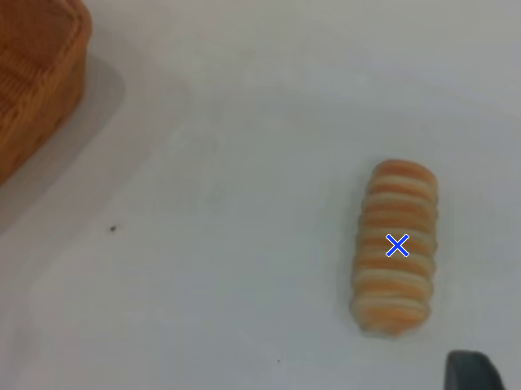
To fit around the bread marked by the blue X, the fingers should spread 61mm.
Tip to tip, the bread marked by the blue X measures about 144mm.
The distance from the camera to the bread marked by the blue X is 462mm.
